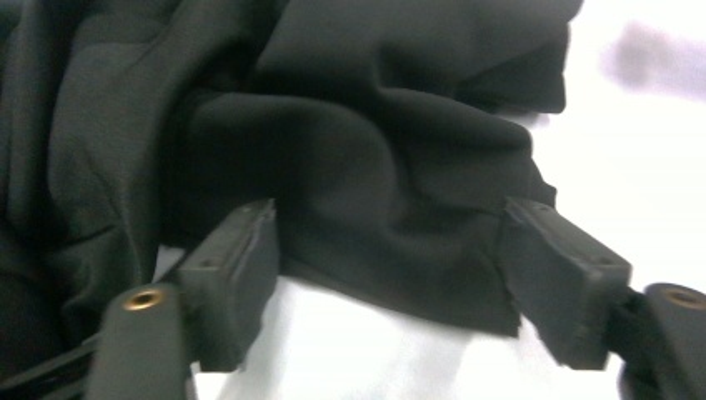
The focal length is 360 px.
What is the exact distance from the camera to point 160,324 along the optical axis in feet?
0.20

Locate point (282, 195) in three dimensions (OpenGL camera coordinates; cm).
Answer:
(-2.9, 0.2, -14.7)

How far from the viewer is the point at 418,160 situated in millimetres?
163

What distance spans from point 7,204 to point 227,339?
120mm

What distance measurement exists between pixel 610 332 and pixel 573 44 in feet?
0.58

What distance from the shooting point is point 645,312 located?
2.48 inches

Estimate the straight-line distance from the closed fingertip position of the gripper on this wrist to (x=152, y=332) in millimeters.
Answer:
71

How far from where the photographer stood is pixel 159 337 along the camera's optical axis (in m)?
0.06

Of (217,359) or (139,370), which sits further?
(217,359)

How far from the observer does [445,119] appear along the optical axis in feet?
0.49

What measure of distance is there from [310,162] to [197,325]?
0.08m

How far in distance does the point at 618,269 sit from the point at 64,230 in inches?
7.16

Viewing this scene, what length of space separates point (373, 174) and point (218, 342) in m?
0.09

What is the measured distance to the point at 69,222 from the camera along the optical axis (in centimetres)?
14.2

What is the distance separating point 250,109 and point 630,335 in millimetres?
122

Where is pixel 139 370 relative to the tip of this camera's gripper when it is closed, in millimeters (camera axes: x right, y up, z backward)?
(-41, -18, 61)

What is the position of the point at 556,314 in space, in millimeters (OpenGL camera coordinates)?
(43, -24, -75)

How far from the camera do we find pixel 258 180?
0.15 m

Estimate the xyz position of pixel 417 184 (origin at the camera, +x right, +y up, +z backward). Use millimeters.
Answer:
(29, 7, -163)

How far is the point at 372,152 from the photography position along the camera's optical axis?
138 millimetres

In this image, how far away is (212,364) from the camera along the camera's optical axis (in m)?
0.07
